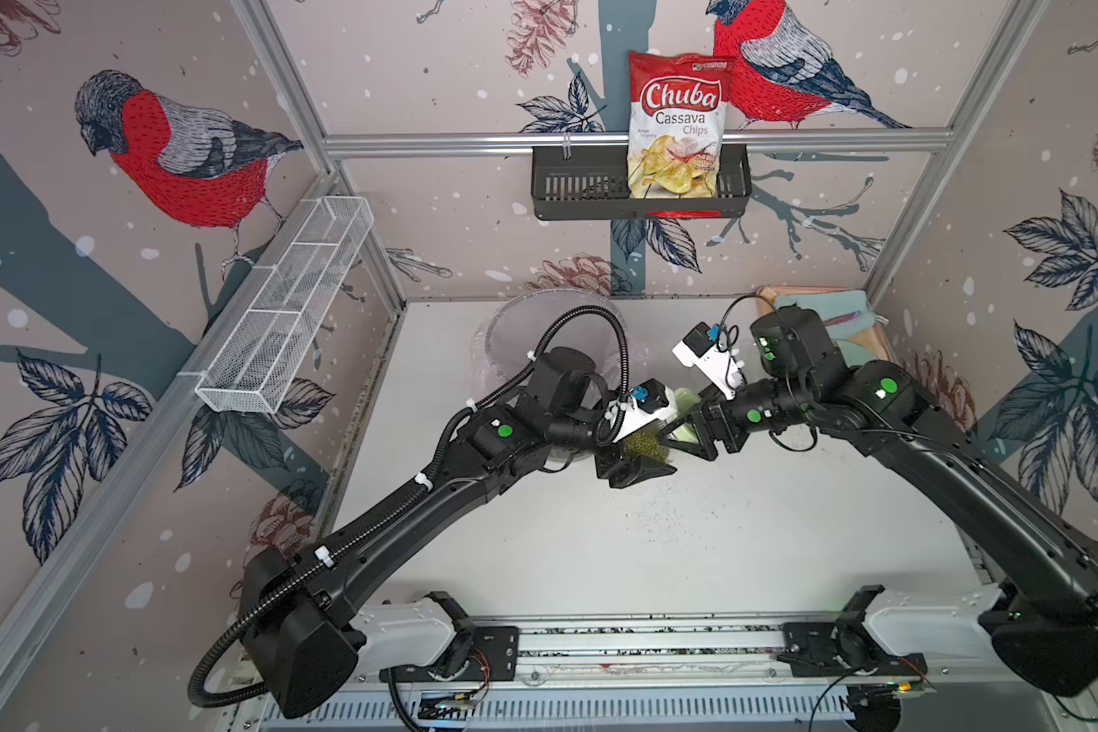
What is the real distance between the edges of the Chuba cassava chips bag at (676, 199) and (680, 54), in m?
0.25
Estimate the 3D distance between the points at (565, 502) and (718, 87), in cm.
78.7
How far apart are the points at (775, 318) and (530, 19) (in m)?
0.67
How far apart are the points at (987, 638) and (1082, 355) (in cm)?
50.2
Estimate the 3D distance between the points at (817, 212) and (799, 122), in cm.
22.6
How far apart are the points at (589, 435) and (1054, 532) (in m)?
0.44
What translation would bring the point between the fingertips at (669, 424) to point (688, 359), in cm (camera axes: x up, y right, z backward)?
8.8, 1.6, 5.8
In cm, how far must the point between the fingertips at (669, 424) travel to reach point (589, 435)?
11.5
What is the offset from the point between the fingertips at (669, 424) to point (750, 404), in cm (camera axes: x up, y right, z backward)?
3.8, 8.1, 9.0
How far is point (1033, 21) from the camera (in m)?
0.79
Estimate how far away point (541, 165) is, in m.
0.96
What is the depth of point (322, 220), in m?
0.93
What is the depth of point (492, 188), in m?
1.05
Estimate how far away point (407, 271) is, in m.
1.23
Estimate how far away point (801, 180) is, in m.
1.05
